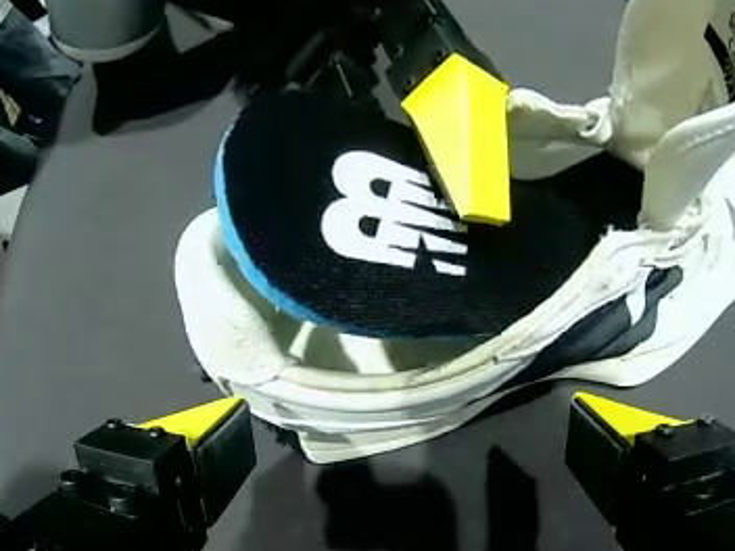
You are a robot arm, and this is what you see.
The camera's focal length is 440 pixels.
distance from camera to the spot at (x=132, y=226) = 0.27 m
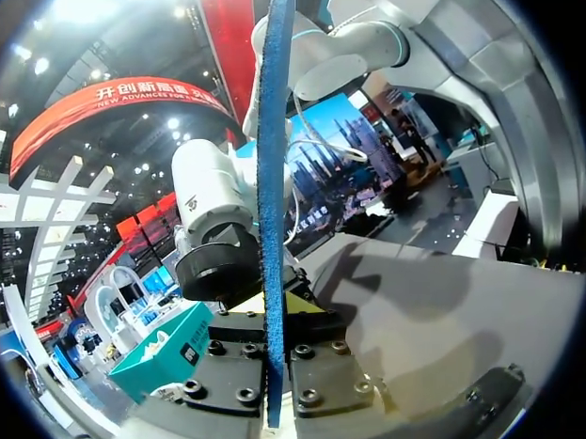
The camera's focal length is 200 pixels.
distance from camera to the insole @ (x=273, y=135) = 0.06 m
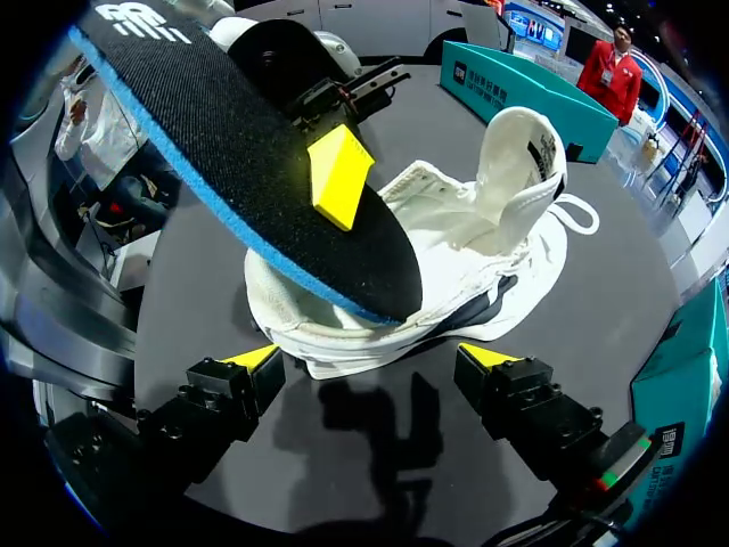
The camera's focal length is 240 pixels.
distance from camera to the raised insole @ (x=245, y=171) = 0.05 m
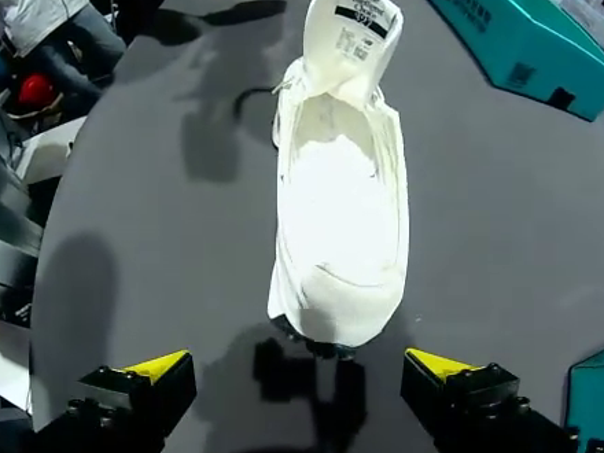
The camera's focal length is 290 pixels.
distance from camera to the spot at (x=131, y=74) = 0.36 m
